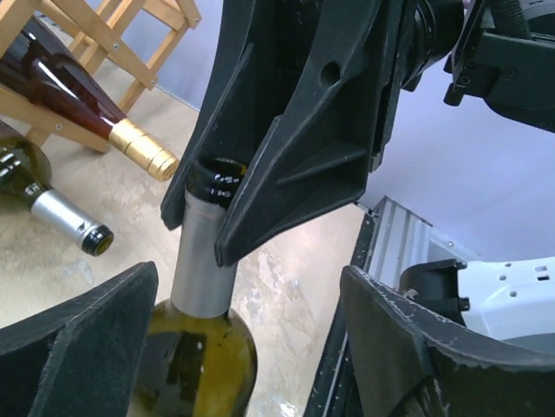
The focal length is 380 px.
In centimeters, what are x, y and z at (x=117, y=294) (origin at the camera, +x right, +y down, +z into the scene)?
(-4.6, 2.5, 10.6)

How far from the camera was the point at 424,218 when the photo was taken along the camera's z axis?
2.213 ft

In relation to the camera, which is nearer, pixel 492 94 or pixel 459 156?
pixel 492 94

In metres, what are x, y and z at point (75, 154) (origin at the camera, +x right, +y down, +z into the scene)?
(-0.265, -0.071, 0.479)

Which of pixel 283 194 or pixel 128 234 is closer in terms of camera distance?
pixel 283 194

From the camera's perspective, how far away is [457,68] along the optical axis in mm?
210

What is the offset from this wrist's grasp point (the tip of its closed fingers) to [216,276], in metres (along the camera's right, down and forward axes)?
(-0.015, 0.004, 0.013)

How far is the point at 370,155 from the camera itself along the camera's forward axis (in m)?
0.17

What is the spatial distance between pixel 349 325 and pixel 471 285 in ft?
0.86

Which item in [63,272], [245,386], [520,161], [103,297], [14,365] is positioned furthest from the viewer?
[520,161]

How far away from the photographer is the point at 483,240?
2.146ft

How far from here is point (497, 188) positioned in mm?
590

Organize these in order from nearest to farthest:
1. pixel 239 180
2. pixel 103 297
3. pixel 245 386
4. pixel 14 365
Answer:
pixel 14 365 < pixel 103 297 < pixel 239 180 < pixel 245 386

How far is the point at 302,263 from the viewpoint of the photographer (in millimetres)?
512

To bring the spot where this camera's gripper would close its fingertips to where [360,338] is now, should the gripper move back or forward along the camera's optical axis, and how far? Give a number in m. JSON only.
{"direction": "back", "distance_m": 0.030}

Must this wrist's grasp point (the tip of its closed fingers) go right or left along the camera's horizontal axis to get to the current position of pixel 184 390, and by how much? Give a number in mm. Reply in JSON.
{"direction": "left", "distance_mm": 30}

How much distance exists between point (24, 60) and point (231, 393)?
0.34 m

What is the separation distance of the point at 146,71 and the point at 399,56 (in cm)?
39.8

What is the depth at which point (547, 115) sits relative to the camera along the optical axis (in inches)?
8.29

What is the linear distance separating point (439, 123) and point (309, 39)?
1.514 feet

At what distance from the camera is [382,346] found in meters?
0.10

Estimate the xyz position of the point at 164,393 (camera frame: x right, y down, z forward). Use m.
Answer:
(-0.051, 0.082, 0.164)

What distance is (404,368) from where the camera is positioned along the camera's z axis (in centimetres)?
8.3

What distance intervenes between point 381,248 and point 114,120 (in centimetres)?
42.6

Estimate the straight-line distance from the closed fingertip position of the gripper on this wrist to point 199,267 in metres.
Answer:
0.02

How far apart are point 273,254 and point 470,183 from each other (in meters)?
0.34

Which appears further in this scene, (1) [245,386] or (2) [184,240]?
(1) [245,386]
